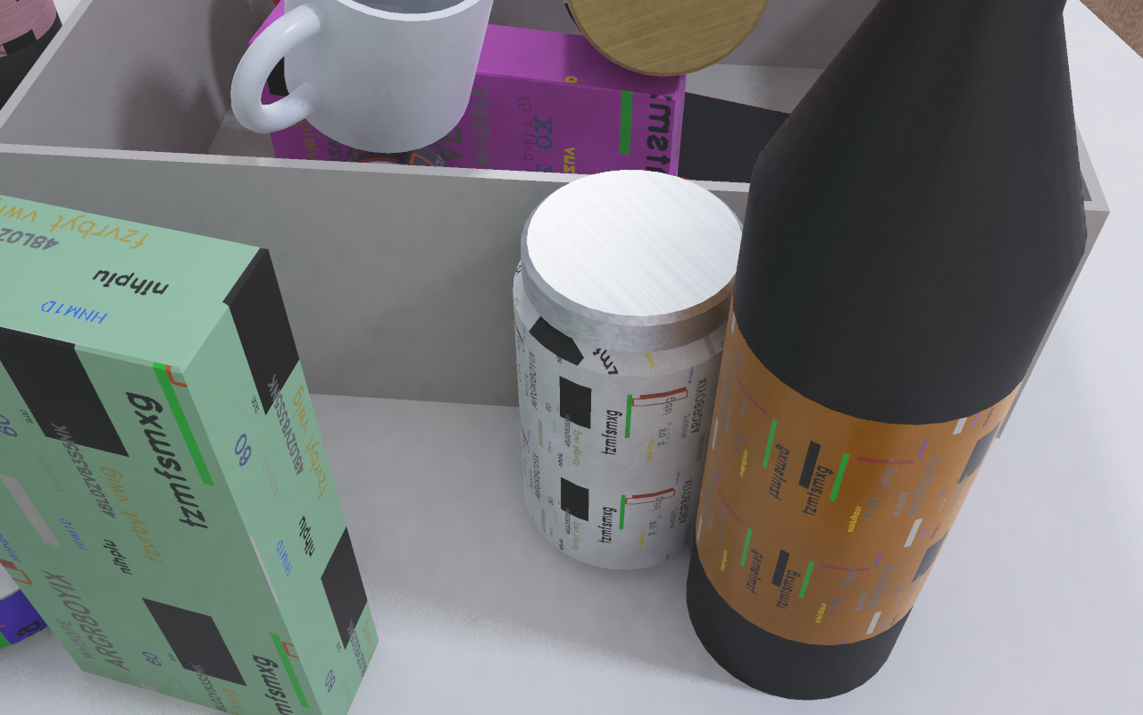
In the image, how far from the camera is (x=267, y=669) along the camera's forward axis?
1.048 feet

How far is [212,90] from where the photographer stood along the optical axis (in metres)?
0.557

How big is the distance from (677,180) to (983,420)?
0.409ft

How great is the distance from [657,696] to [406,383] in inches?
6.38

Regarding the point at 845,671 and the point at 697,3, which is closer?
the point at 845,671

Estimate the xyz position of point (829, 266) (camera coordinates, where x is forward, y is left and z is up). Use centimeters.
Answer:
(22.9, -5.5, 1.9)

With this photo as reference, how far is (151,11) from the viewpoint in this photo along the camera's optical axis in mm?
483

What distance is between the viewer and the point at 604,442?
1.096 feet

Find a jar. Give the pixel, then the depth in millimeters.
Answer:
(621, 360), 309 millimeters

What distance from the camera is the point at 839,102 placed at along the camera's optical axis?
222 millimetres

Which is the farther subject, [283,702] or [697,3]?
[697,3]

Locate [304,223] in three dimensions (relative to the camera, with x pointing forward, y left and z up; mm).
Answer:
(380, 94, 47)

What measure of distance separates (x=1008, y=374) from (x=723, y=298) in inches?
3.30

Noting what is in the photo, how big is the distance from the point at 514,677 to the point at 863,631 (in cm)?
11.8

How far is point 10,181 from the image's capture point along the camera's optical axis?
0.376 m

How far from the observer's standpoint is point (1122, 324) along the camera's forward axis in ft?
1.570

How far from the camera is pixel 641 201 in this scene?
1.082 ft

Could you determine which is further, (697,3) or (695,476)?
(697,3)
